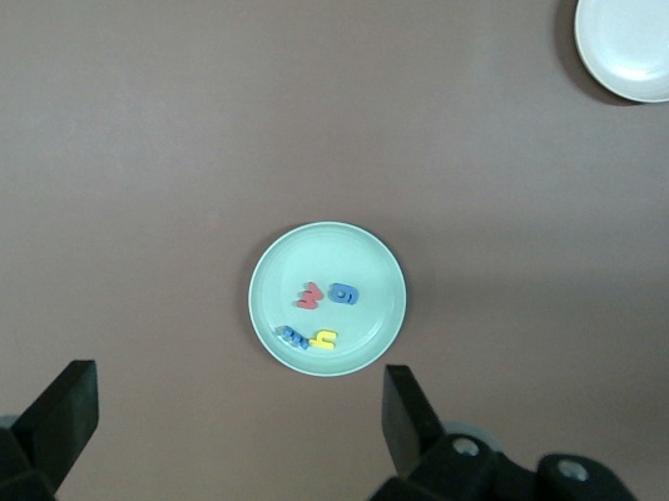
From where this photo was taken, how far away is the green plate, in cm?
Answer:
62.9
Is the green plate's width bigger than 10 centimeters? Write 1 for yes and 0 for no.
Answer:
1
